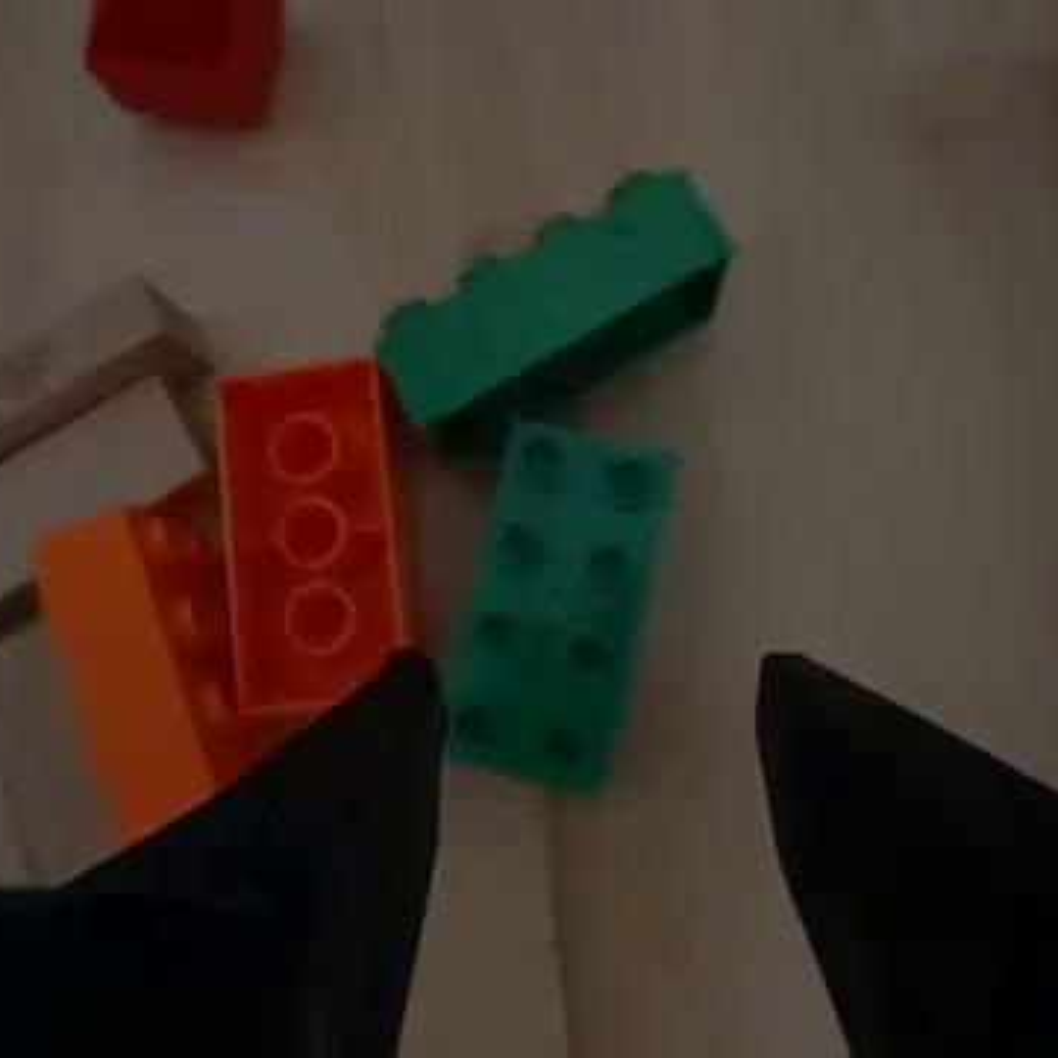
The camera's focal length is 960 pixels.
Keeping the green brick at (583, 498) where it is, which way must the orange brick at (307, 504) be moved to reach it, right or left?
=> right
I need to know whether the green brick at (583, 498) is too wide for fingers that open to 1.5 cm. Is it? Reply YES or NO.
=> YES
